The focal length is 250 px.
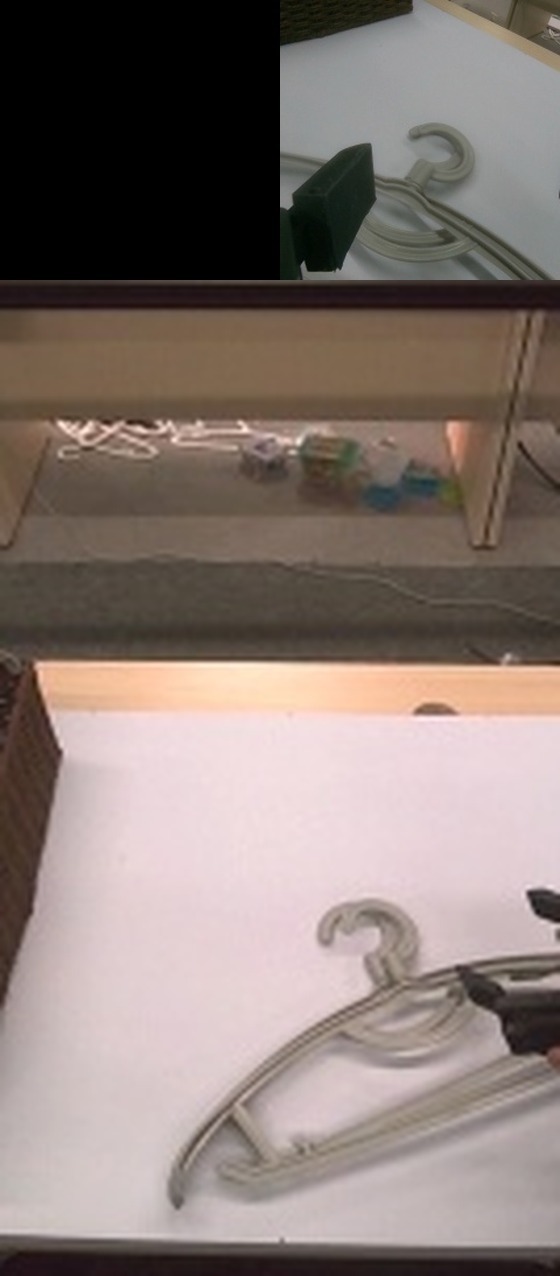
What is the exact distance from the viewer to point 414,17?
480 mm

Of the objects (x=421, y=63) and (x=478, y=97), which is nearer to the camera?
(x=478, y=97)

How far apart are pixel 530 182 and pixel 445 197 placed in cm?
8.6

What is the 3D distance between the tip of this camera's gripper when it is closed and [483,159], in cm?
15.1

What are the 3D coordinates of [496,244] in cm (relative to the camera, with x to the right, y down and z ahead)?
(5.8, 7.9, 18.8)

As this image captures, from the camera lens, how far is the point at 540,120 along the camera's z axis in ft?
0.975

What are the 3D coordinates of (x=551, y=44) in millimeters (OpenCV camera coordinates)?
(1085, -788, 1995)

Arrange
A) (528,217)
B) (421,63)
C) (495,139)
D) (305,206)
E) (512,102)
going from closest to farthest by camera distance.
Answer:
(305,206)
(528,217)
(495,139)
(512,102)
(421,63)

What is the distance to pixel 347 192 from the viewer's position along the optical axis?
7.9cm

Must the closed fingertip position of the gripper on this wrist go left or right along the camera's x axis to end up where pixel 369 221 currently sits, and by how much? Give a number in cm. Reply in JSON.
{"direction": "left", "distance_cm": 5.9}

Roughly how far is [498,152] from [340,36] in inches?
12.15

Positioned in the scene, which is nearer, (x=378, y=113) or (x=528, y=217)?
(x=528, y=217)

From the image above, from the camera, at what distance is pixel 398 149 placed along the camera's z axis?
0.845ft

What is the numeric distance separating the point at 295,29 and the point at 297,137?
0.657ft

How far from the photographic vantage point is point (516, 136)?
27.8 cm

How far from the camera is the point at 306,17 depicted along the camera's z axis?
0.378 m

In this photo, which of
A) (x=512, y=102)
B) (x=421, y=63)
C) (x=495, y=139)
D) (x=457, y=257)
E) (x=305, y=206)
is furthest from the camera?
(x=421, y=63)

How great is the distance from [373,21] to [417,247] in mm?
394

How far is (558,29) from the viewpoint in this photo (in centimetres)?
213.9

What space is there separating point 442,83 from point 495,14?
7.214ft

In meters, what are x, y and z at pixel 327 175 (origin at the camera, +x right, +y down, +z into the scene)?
(-0.027, 0.010, 0.077)

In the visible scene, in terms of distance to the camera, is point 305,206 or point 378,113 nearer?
point 305,206

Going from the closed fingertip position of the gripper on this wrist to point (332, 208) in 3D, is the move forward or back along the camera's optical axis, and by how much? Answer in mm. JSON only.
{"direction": "back", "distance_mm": 40}

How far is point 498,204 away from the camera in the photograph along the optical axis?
21.9cm

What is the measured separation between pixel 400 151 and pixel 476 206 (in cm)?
9.1

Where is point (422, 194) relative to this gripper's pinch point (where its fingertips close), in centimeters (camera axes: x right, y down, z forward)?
(-1.7, 3.9, 10.4)

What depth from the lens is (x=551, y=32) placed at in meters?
2.155
